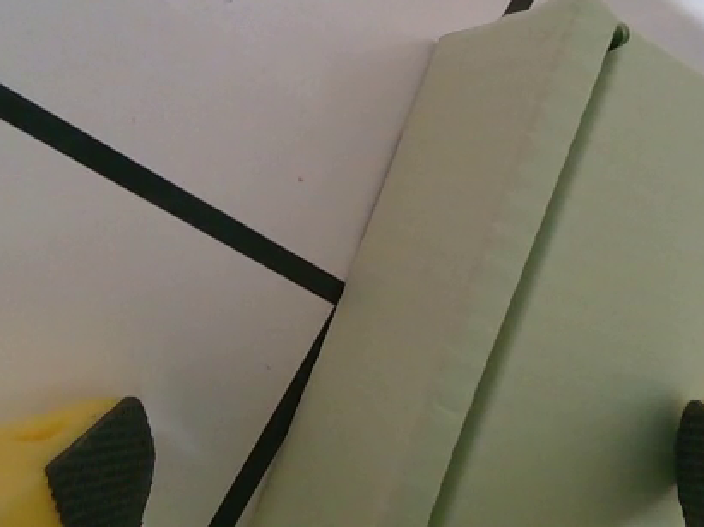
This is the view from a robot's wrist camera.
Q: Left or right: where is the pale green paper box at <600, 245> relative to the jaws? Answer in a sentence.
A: The pale green paper box lies to the gripper's right.
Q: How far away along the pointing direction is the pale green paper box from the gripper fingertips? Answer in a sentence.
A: Along where the gripper points, the separation between its tips and the pale green paper box is 6 millimeters.
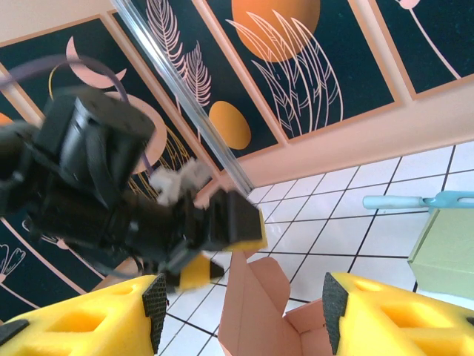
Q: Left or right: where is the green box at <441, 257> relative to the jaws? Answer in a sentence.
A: The green box at <441, 257> lies to the gripper's right.
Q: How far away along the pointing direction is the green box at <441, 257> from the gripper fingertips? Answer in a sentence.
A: Along where the gripper points, the separation between its tips and the green box at <441, 257> is 190 millimeters.
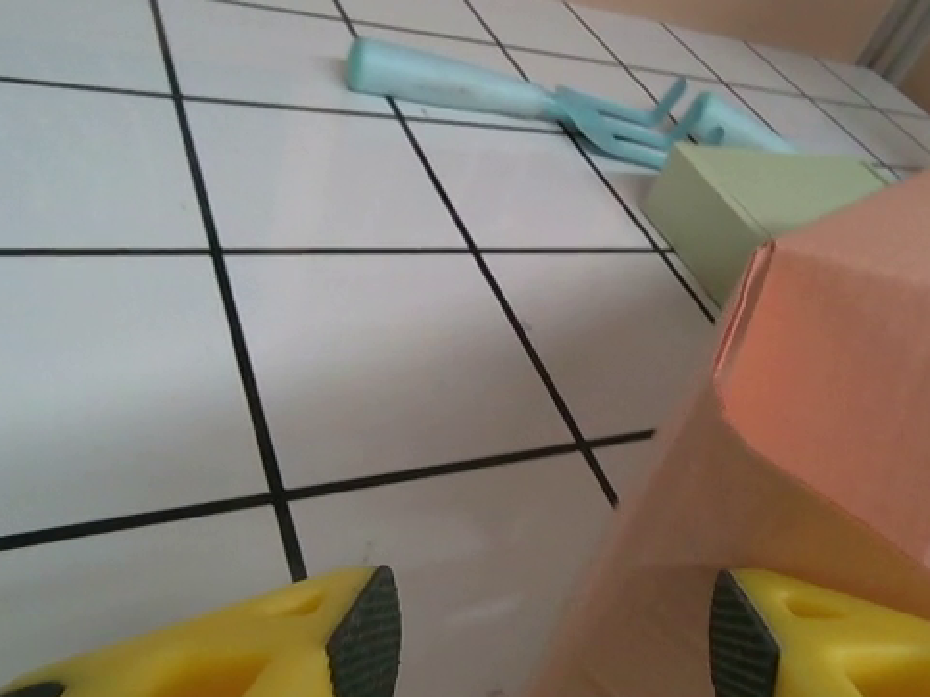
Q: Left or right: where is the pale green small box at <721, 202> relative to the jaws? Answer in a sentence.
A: The pale green small box at <721, 202> lies to the gripper's right.
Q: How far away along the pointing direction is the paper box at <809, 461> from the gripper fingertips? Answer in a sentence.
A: Along where the gripper points, the separation between its tips and the paper box at <809, 461> is 26 millimeters.
